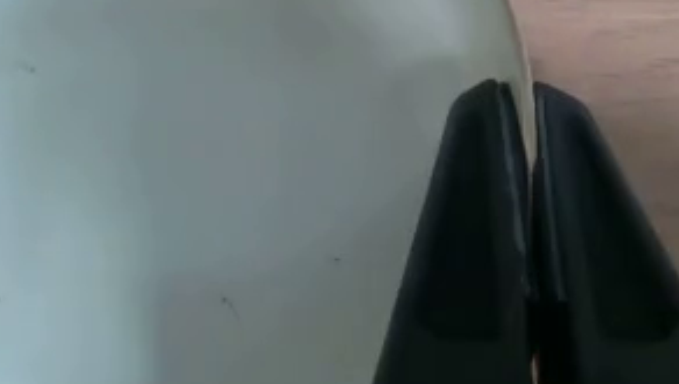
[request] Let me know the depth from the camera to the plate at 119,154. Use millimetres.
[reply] 158 mm.
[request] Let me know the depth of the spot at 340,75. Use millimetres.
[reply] 146 mm.
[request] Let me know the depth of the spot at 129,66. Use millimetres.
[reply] 161 mm.
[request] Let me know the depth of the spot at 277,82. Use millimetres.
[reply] 150 mm.
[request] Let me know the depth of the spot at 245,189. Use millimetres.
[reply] 149 mm.
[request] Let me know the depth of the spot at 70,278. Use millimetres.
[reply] 156 mm.
